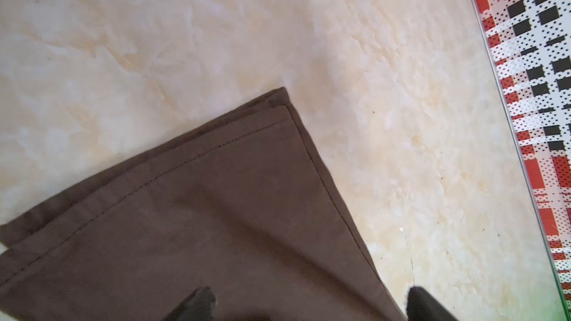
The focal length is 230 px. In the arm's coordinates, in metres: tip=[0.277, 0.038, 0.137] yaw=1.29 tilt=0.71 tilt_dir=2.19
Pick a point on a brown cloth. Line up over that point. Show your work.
Brown cloth: at (222, 210)
Spot straight below the gripper: (241, 240)
Gap right in the picture ≈ -0.016 m
Gap up in the picture ≈ 0.024 m
Picture right, in the arm's axes = (cos(yaw), sin(yaw)) = (cos(1.29), sin(1.29)) = (0.277, 0.961)
Picture up, in the arm's axes = (-sin(yaw), cos(yaw)) = (-0.961, 0.277)
Move = gap right × picture right + gap up × picture up = -0.016 × (0.277, 0.961) + 0.024 × (-0.961, 0.277) = (-0.027, -0.009) m
New position = tip + move = (0.277, 0.038) + (-0.027, -0.009) = (0.250, 0.029) m
Distance to move = √((-0.027)² + (-0.009)²) = 0.028 m
Lined up before the move (within 0.02 m)? 0.028 ≥ 0.02, so no
